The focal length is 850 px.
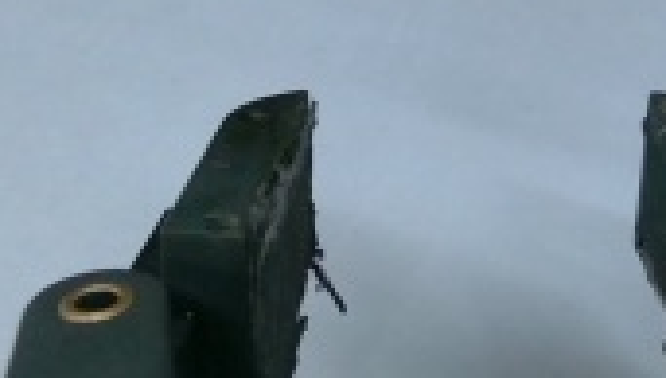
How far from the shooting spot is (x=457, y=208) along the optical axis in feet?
0.525

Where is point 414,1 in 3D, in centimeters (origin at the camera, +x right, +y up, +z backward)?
(2.0, 4.6, -20.2)

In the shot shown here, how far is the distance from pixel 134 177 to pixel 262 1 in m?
0.059

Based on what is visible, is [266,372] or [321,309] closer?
[266,372]

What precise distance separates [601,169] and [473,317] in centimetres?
4.0

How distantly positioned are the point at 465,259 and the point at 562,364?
0.084 feet

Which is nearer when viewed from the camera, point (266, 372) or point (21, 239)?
point (266, 372)

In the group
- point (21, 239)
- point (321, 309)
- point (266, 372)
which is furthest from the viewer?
point (21, 239)

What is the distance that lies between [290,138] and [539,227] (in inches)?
3.05

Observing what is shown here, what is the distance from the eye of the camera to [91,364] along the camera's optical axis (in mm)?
65

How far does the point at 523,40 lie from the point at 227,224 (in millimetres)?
128

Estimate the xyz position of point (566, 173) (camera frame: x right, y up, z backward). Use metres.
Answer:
(0.045, 0.003, -0.160)

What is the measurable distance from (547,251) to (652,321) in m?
0.022

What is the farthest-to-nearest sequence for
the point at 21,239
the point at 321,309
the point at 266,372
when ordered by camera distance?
the point at 21,239 → the point at 321,309 → the point at 266,372

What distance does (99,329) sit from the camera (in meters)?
0.069

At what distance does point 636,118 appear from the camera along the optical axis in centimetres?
16.6

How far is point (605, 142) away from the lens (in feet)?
0.535

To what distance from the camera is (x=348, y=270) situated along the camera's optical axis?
0.513 ft

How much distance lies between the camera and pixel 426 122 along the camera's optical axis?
176mm

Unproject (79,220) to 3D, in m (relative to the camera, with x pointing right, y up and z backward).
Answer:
(-0.051, -0.006, -0.177)

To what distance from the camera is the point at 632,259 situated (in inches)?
5.78

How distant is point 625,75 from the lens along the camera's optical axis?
17.3cm
